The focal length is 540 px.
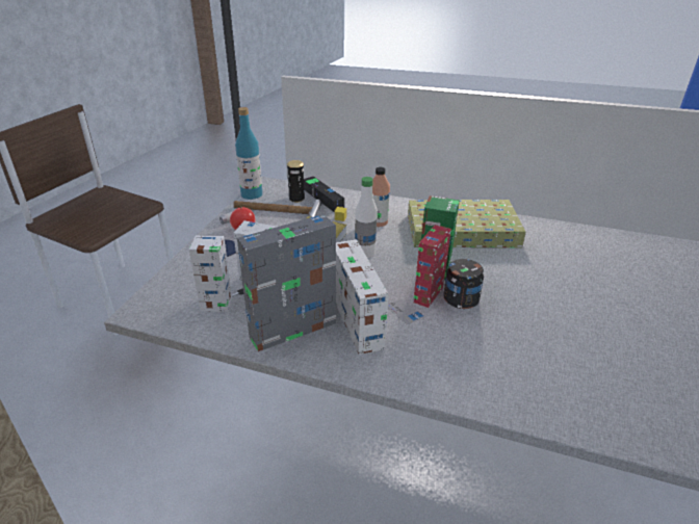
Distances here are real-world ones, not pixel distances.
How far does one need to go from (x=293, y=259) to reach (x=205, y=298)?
30.7 cm

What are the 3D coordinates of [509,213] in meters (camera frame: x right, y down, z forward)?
(0.472, -0.144, 1.649)

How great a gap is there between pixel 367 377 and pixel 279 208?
2.498ft

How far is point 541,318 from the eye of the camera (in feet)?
4.380

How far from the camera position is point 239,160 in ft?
5.762

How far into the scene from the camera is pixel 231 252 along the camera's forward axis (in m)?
1.552

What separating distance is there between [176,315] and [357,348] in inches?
18.13

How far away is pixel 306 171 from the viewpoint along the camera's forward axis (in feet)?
7.288

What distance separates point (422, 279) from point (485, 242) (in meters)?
0.347

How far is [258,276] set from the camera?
1112 mm

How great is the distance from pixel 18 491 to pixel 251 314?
2.333 ft

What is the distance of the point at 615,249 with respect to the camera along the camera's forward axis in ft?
5.234

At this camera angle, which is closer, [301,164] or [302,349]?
[302,349]

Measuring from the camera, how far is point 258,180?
1.806 m

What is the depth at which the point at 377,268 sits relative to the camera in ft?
4.917

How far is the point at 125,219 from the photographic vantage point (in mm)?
2249

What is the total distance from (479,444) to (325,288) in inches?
40.17

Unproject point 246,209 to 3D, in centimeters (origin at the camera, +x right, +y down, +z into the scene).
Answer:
(-31.4, -15.9, 162.7)

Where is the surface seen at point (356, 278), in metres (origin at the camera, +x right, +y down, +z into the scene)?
(0.013, 0.035, 1.189)
